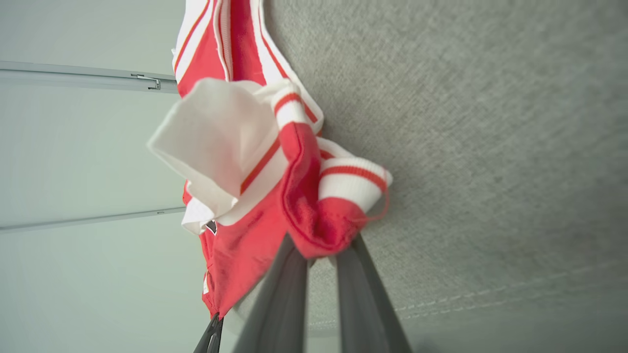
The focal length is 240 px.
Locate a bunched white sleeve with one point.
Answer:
(220, 142)

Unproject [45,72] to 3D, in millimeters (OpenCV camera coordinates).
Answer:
(-665, -248, 560)

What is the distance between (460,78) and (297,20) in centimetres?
7.2

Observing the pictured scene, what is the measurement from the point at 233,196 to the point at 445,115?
8.2 centimetres

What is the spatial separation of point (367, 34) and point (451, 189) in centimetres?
5.6

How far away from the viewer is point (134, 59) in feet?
2.153

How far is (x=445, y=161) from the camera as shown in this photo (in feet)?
0.236

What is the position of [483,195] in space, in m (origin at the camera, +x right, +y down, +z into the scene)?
(0.046, 0.006, 0.067)

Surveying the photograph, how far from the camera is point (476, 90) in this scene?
0.061m

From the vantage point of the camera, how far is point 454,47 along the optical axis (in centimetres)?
6.2

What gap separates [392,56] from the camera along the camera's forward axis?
0.248 feet

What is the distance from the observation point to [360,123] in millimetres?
91

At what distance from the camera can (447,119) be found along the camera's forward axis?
0.069 metres

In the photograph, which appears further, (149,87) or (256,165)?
(149,87)

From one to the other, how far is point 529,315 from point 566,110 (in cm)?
5.9

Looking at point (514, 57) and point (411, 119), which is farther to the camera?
point (411, 119)

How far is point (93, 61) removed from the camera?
0.602m

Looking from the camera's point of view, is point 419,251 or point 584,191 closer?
point 584,191
